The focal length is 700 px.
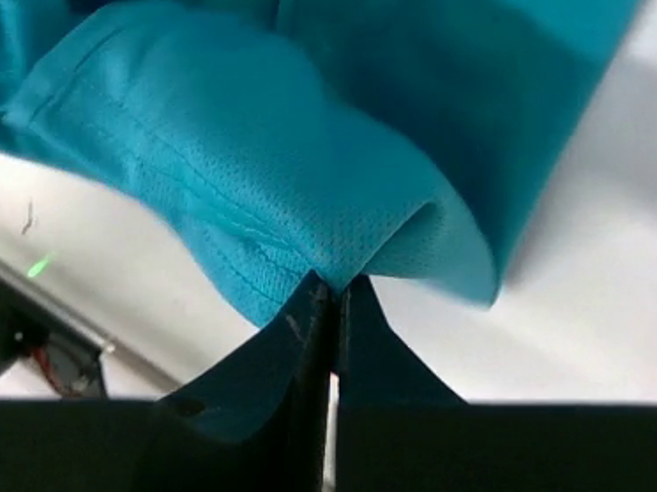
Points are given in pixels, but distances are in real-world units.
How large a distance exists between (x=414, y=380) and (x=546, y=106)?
0.447 feet

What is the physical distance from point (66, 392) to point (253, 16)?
0.429 meters

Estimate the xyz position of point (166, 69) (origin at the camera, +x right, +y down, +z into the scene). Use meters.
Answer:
(-0.037, -0.041, 0.158)

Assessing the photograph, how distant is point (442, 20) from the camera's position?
200 millimetres

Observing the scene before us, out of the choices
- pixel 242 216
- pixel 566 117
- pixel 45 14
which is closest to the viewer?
pixel 242 216

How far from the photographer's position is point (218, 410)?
76mm

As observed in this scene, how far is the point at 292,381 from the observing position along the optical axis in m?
0.086

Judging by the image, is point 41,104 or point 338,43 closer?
point 41,104

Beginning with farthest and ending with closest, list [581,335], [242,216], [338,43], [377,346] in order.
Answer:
[581,335]
[338,43]
[242,216]
[377,346]

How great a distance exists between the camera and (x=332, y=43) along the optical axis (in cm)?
22.4

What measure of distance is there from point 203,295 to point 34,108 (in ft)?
0.752

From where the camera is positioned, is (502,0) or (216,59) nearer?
(216,59)

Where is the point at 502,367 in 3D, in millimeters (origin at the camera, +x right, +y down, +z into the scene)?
(72, 50, 287)

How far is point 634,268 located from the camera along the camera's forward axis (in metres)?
0.221

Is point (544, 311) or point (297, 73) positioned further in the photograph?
point (544, 311)

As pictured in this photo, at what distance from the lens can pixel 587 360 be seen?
0.846 ft

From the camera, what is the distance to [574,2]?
0.575ft

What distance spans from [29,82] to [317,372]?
113 mm

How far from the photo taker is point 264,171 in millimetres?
144

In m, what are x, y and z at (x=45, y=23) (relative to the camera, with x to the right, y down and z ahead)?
(-0.070, -0.055, 0.170)

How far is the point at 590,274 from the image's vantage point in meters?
0.232

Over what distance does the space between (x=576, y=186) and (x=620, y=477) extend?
19.6cm

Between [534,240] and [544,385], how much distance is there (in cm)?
7.3
